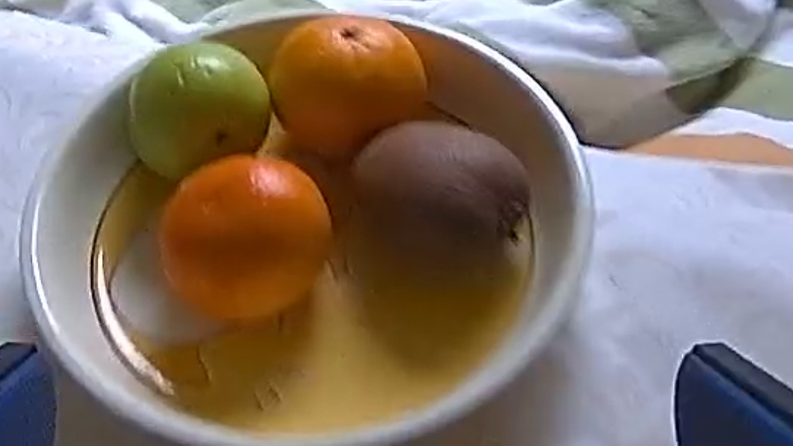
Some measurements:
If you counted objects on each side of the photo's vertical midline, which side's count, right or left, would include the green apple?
Left.
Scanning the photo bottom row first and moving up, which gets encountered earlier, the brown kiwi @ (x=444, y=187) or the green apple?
The brown kiwi.
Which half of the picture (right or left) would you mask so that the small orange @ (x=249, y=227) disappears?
Left.
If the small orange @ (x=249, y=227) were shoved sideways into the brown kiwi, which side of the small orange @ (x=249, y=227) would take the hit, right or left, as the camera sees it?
Right.
